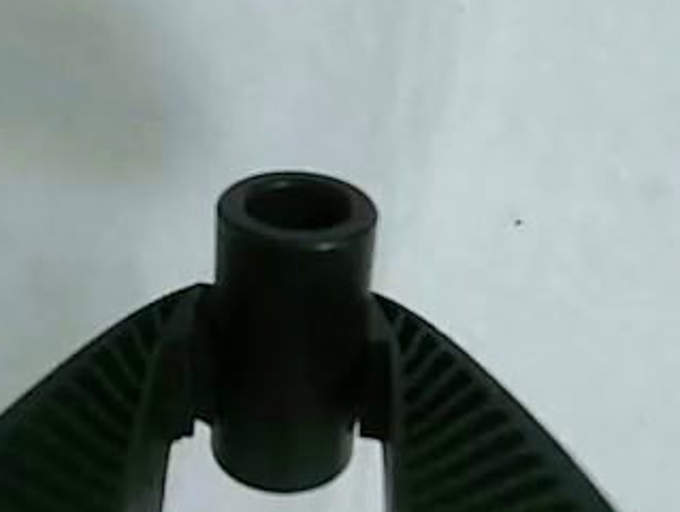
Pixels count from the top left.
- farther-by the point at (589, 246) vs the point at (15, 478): 7.6 cm.
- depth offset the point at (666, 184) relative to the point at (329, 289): 5.2 cm.
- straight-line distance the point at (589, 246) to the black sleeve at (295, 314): 7.3 cm.
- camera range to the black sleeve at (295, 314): 11.9 cm.
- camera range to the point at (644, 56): 16.4 cm.
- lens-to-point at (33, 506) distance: 9.2 cm.
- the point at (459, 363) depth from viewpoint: 11.7 cm.
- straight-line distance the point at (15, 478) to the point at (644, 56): 12.2 cm.
